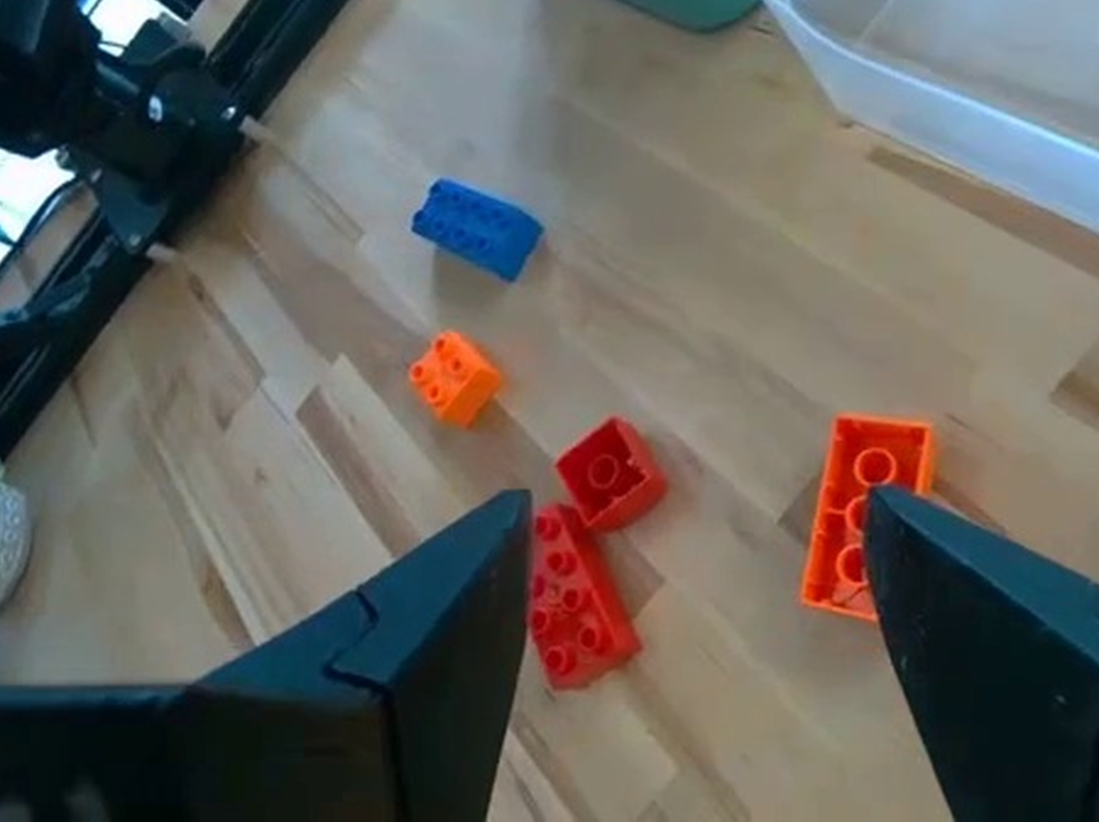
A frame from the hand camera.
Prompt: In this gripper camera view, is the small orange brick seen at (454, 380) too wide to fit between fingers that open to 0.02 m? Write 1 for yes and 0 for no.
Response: 1

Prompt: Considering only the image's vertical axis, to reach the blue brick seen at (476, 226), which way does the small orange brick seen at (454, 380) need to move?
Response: up

